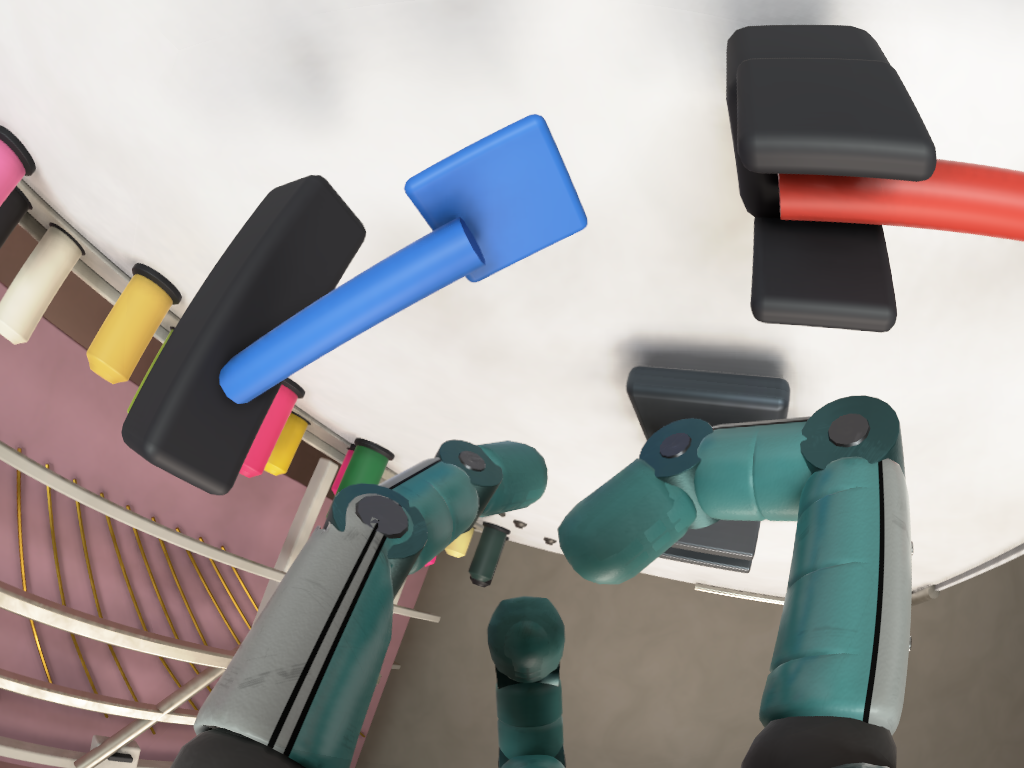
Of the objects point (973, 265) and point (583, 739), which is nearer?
point (973, 265)

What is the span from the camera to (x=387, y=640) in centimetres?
6.7

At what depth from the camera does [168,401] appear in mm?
166

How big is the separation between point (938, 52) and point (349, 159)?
362 mm

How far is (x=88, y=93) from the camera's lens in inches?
11.60

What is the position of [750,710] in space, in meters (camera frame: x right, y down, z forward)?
(1.486, 2.034, 2.357)

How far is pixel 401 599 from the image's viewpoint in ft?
8.86

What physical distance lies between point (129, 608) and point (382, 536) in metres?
2.03

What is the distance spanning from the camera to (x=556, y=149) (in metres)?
0.16

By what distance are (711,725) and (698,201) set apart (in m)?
3.31

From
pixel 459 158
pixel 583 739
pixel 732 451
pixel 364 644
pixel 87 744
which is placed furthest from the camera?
pixel 583 739

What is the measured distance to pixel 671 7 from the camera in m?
0.17

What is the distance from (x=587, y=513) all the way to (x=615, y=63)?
214 millimetres

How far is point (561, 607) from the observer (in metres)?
3.24

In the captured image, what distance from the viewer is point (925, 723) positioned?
1758mm

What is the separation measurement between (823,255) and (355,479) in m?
1.13

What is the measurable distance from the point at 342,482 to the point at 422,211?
3.534ft

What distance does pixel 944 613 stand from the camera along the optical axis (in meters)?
2.06

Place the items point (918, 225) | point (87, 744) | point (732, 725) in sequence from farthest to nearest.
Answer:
1. point (732, 725)
2. point (87, 744)
3. point (918, 225)

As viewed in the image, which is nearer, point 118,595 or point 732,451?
point 732,451

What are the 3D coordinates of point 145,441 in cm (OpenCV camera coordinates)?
(-14.7, 2.3, 15.9)

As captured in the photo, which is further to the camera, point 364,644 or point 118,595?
point 118,595

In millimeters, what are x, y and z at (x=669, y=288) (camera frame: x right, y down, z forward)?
(113, -69, 339)
